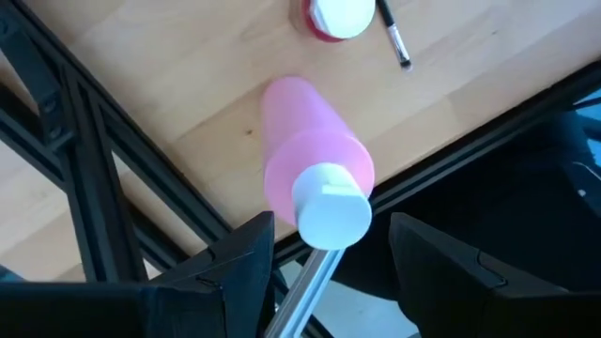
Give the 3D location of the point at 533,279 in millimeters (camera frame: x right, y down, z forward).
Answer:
(48, 22, 62)

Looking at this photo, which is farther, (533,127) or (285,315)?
(533,127)

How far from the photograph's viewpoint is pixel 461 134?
28.9 cm

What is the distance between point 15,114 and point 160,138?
93mm

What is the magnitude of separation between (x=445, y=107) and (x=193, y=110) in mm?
219

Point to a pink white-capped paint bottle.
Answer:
(310, 169)

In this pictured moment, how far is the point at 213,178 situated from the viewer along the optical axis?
274 millimetres

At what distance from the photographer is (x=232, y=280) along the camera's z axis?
0.06m

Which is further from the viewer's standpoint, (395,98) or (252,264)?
(395,98)

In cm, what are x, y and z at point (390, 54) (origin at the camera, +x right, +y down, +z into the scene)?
(7.0, -9.5, 24.5)

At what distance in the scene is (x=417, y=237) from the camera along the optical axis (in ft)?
0.28

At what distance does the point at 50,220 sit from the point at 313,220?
285mm

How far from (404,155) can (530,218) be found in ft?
0.47

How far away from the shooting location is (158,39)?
21.8cm

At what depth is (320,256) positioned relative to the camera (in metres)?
0.28

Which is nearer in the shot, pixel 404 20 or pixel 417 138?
pixel 404 20

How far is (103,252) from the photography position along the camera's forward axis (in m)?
0.16

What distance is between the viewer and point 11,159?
0.24 metres
